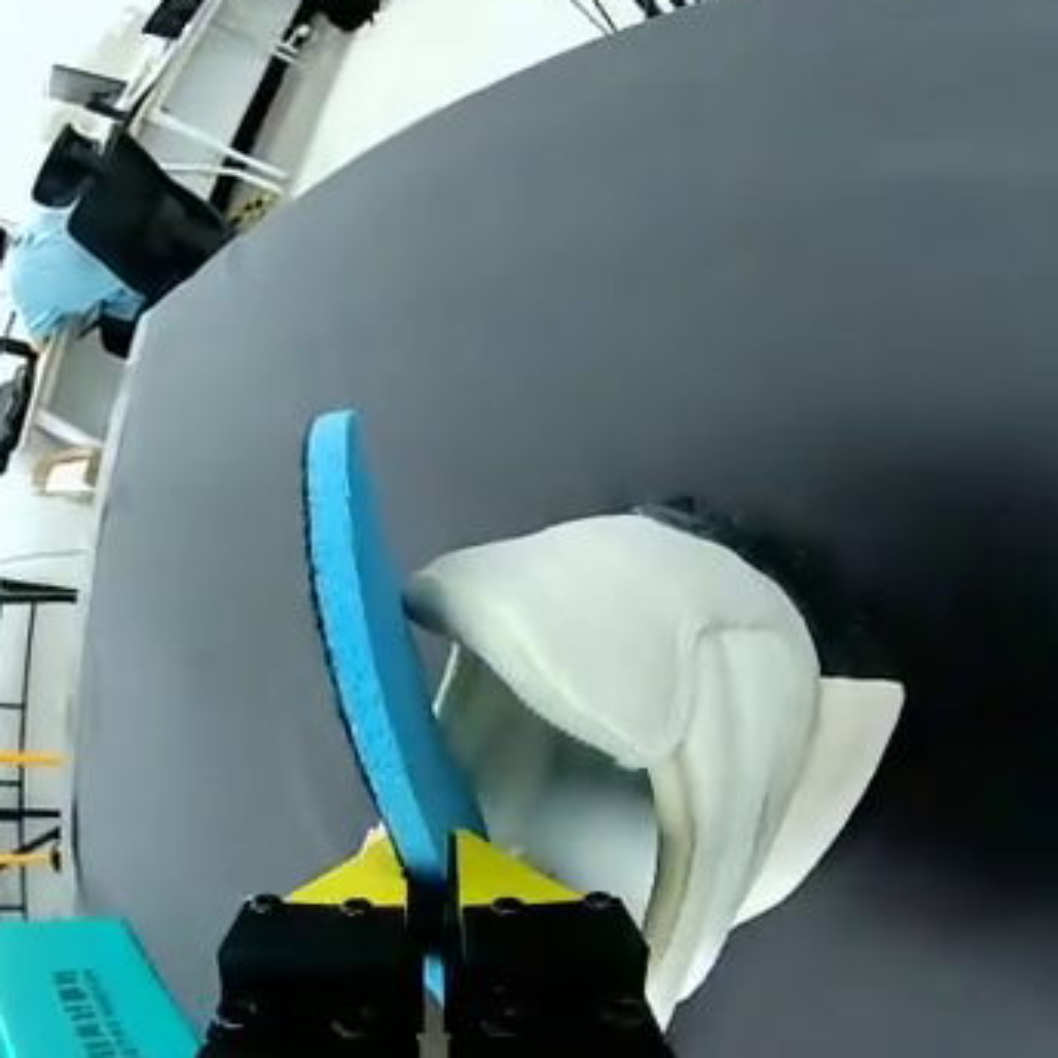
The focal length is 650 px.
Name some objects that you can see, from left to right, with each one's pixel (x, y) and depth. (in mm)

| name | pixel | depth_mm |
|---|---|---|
| computer monitor | [66, 84] | 1868 |
| black office chair | [146, 226] | 1689 |

